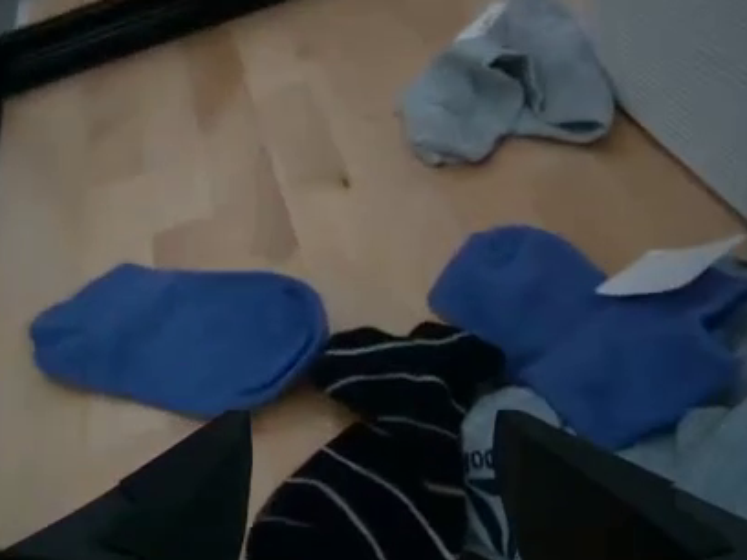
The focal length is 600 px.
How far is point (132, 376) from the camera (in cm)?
30.9
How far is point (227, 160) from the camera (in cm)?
40.6
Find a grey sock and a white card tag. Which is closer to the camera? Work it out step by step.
Grey sock: at (517, 83), depth ≈ 35.9 cm
White card tag: at (667, 268), depth ≈ 23.1 cm
Comparison: 23.1 < 35.9
Closer: white card tag
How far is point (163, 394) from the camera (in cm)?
30.0
